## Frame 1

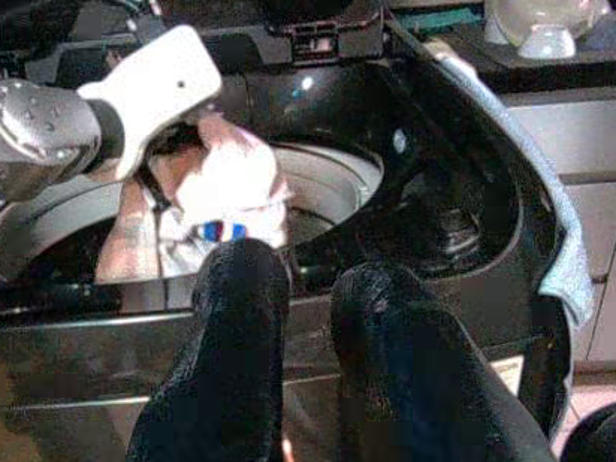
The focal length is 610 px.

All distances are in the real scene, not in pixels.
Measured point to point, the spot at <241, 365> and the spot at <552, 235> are 13 in apart.
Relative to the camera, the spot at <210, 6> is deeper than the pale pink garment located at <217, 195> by 9 in.
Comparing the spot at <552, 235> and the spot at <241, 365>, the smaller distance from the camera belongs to the spot at <241, 365>.
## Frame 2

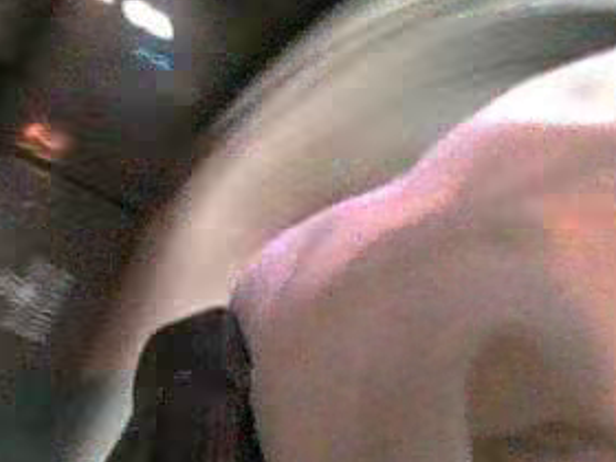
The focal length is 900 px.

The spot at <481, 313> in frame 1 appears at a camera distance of 14 in.
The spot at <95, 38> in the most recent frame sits 14 in from the camera.
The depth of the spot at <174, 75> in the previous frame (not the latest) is 15 in.
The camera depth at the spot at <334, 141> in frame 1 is 28 in.
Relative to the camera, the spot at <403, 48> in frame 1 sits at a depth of 25 in.
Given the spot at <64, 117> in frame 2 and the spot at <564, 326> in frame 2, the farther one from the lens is the spot at <64, 117> in frame 2.
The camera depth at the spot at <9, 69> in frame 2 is 13 in.
